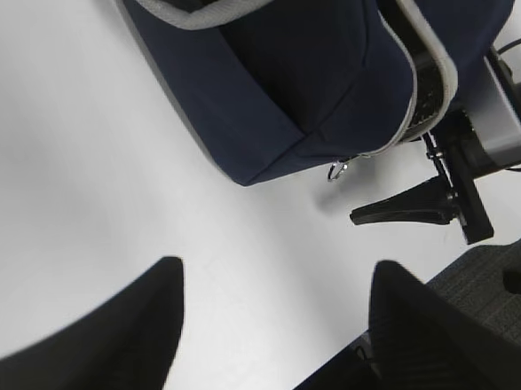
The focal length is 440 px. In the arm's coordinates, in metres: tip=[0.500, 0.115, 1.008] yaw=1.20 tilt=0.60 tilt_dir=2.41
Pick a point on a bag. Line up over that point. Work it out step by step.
Bag: pixel (302, 80)
Spot straight below the gripper: (209, 297)
Offset right in the picture ~ 0.030 m
Offset up in the picture ~ 0.114 m
Picture right, in the arm's axes = (cos(yaw), sin(yaw)) = (cos(1.20), sin(1.20)) = (0.362, 0.932)
Picture up, in the arm's axes = (-sin(yaw), cos(yaw)) = (-0.932, 0.362)
Move = offset right * picture right + offset up * picture up = 0.030 * (0.362, 0.932) + 0.114 * (-0.932, 0.362) = (-0.095, 0.069) m
New position = tip + move = (0.500, 0.115) + (-0.095, 0.069) = (0.405, 0.184) m
Length of the move = sqrt((-0.095)**2 + 0.069**2) = 0.117 m
Lined up before the move (within 0.02 m)? 0.117 >= 0.02, so no
